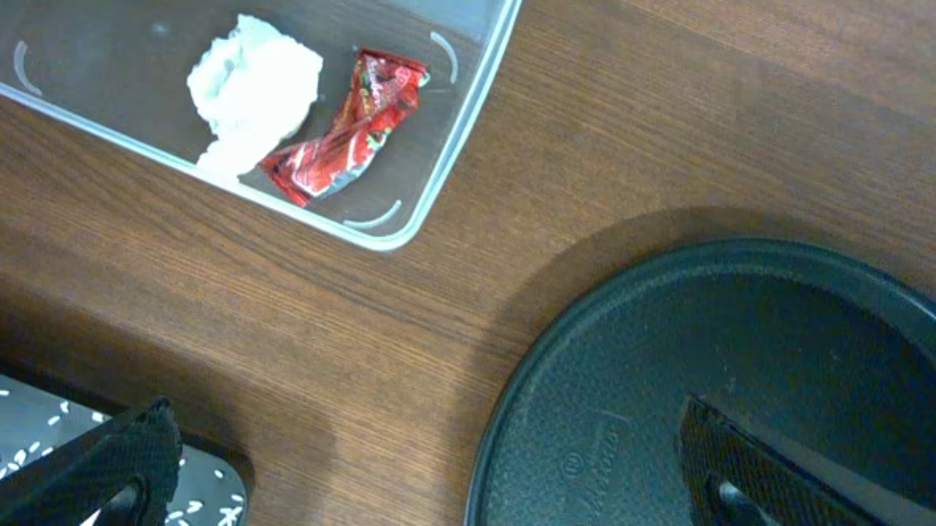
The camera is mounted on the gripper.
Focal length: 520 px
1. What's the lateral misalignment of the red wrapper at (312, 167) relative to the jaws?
0.068 meters to the left
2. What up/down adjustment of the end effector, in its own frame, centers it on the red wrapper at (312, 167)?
0.020 meters down
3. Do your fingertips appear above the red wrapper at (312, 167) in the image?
no
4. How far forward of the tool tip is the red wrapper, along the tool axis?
about 0.214 meters
